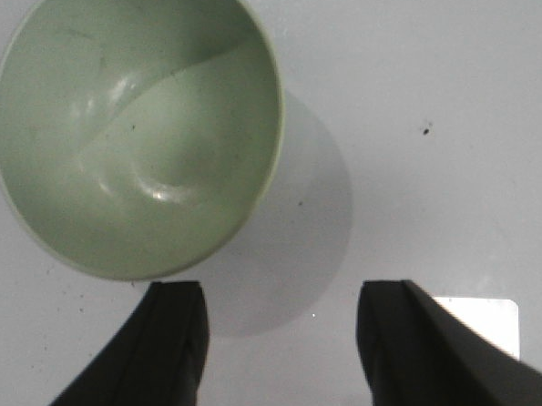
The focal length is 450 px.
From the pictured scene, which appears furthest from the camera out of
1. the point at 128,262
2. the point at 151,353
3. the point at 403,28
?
the point at 403,28

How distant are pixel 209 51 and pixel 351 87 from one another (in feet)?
0.258

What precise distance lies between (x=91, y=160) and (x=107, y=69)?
0.172 feet

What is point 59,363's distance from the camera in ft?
0.861

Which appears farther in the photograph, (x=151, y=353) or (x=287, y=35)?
(x=287, y=35)

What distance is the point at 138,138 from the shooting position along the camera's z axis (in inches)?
10.16

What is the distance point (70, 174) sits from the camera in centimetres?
24.6

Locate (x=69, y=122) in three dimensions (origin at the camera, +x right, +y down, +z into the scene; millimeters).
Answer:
(-111, -45, 249)

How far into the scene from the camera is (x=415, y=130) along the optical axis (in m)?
0.228

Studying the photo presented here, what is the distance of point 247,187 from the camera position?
0.232 metres

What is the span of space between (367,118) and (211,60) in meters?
0.090

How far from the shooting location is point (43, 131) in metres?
0.236

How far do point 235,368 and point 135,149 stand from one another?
13.4cm

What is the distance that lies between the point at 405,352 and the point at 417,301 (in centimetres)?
1.6

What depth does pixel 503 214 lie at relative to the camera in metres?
0.219

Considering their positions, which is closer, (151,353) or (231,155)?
(151,353)

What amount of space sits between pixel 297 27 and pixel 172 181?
0.109 metres

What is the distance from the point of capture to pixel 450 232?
0.223 metres

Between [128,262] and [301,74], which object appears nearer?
[128,262]

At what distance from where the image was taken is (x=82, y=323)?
0.260 meters

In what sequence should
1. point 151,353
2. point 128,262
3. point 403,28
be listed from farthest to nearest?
point 403,28 → point 128,262 → point 151,353

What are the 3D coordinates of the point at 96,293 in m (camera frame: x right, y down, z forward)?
(-0.100, 0.052, 0.260)

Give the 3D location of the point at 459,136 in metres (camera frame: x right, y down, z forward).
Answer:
(0.094, -0.033, 0.224)
